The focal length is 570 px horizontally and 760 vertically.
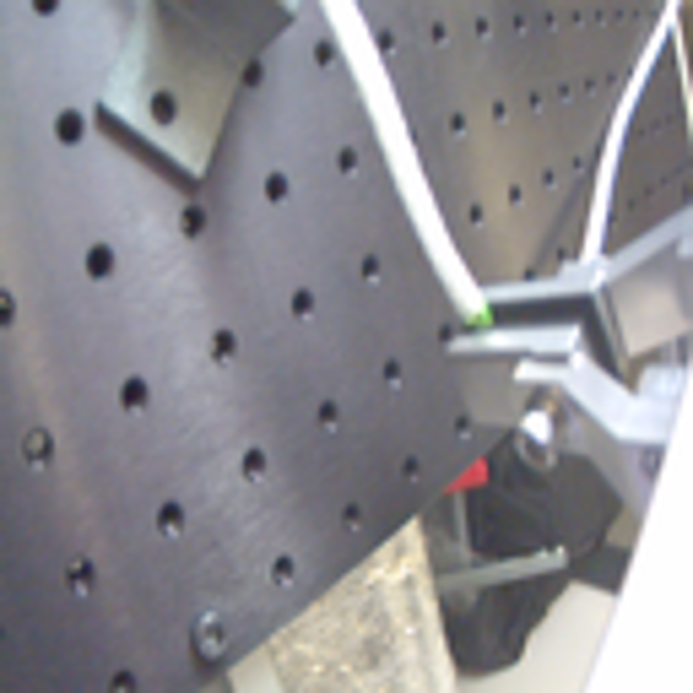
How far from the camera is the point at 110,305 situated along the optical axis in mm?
126

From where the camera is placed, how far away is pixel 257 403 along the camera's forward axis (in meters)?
0.150

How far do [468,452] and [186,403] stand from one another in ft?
0.342

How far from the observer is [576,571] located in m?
1.278

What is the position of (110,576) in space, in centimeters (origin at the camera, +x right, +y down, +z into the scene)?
(-5.8, 4.1, 12.6)

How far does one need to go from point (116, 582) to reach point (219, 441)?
0.125 feet

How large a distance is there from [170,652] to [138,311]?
66mm

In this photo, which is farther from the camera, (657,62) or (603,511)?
(603,511)

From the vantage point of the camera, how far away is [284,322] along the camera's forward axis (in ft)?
0.505

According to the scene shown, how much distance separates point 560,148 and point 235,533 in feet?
0.598

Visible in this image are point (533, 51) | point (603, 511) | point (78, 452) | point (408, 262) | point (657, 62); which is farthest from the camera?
point (603, 511)

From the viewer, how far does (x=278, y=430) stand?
0.154 m

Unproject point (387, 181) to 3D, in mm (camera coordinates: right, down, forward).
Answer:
(11, -40, 174)

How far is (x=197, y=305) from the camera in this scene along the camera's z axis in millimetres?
139

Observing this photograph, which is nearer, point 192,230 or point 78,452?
point 78,452

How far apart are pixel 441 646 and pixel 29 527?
0.326 m

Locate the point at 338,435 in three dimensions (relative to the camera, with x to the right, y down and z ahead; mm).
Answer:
(-4, 19, 165)

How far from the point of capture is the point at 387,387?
0.176 m

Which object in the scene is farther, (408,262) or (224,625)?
(408,262)

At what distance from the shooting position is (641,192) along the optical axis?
0.933 ft

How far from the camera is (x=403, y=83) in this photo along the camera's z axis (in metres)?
0.178

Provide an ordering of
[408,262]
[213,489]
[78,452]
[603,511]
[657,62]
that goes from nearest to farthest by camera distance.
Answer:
[78,452] → [213,489] → [408,262] → [657,62] → [603,511]

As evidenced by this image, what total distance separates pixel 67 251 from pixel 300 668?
254 millimetres
